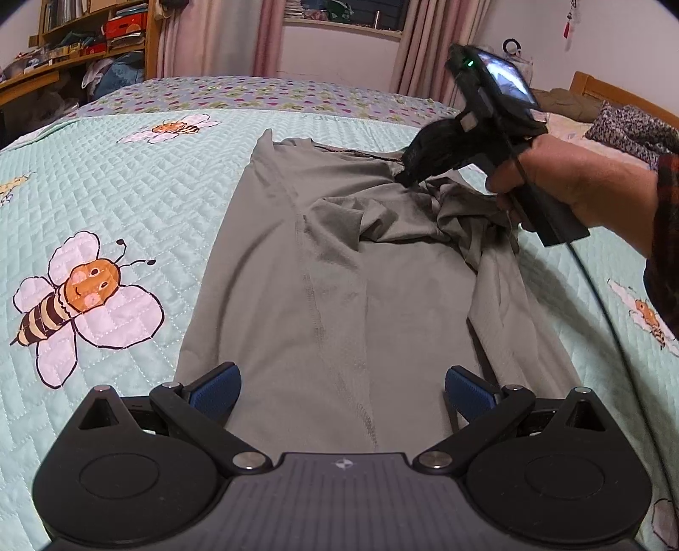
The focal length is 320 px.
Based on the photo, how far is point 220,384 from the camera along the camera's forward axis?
4.48 inches

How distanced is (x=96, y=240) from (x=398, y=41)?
2309mm

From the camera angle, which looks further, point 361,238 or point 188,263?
point 361,238

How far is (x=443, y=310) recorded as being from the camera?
20.1 cm

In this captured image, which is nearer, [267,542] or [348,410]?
[267,542]

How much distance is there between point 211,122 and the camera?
0.468m

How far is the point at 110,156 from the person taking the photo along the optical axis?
320 mm

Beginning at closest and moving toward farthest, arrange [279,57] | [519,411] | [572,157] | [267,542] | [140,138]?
[267,542]
[519,411]
[572,157]
[140,138]
[279,57]

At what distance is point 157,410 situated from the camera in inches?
3.04

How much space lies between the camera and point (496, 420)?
0.072 m

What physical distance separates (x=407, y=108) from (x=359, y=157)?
2.320 ft

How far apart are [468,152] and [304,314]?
19.9 centimetres

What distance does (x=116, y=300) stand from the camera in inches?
6.29

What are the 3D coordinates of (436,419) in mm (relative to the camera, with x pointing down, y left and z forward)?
(61, -45, 142)

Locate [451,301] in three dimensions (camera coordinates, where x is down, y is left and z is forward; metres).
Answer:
(0.005, -0.073, 0.208)

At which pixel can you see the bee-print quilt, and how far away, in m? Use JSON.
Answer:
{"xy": [106, 178], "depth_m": 0.272}

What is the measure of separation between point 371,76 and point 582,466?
2.341 meters

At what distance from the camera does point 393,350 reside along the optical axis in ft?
0.563

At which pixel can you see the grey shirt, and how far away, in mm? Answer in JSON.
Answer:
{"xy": [340, 271], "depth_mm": 203}
